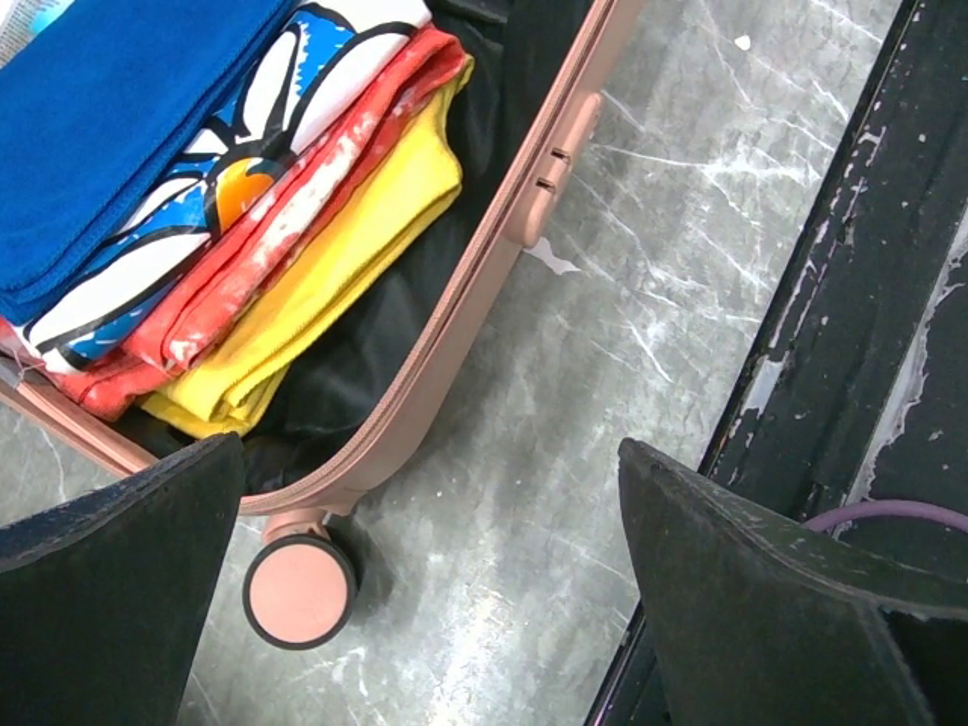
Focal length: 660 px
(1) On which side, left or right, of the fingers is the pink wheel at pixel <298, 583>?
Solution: left
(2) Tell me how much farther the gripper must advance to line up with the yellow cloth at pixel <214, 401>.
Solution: 10.9 centimeters
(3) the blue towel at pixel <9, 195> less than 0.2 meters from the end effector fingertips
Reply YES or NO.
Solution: NO
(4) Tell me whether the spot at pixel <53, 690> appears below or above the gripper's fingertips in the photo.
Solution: below
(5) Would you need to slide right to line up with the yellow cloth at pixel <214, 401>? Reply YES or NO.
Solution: NO
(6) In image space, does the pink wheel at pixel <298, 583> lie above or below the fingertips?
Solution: below
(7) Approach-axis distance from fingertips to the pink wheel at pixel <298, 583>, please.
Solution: 3.7 centimeters
